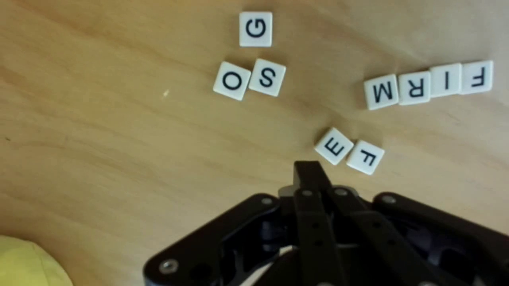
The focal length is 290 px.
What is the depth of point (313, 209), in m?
0.110
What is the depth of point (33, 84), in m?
0.179
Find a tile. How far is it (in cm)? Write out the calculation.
Position in the image: (255, 24)
Opposite edges: (239, 29), (272, 29)
Size in the image = 272 − 239 = 33 px
Actual size ≈ 1.9 cm
Depth = focal length × actual size ÷ size in the image = 290 × 1.9 ÷ 33 = 16.7 cm
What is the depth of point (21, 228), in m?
0.206
